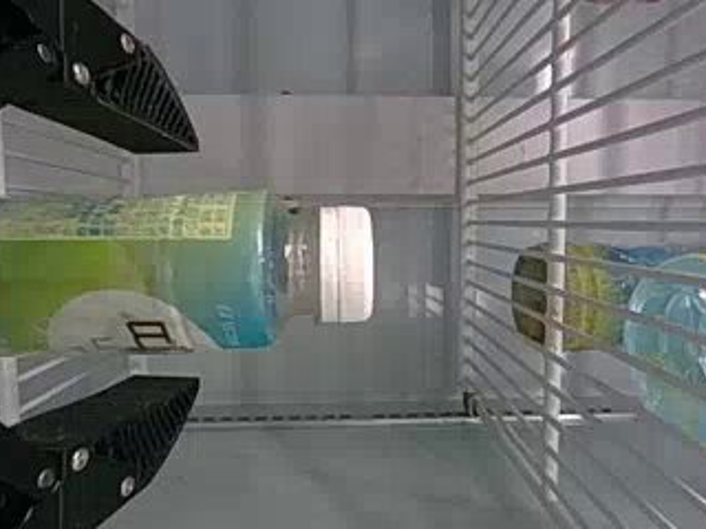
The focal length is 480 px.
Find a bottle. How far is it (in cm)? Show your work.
Pixel: (151, 274)
Edge pixels: (166, 196), (170, 351)
Size in the image = √((170 - 166)² + (351 - 196)²) = 155 px
Actual size ≈ 4.9 cm
Distance = focal length × actual size / size in the image = 480 × 4.9 / 155 = 15.2 cm
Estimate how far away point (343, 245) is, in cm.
15.6
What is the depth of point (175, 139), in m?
0.182
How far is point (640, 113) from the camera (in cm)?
41.2
